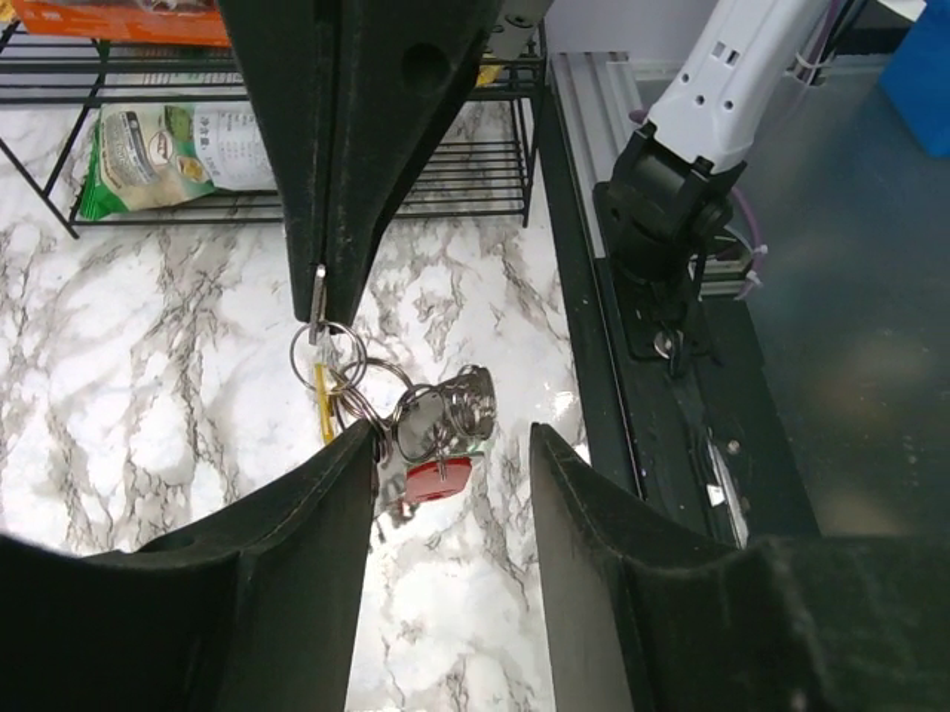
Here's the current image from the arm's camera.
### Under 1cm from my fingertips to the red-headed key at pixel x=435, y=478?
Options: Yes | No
No

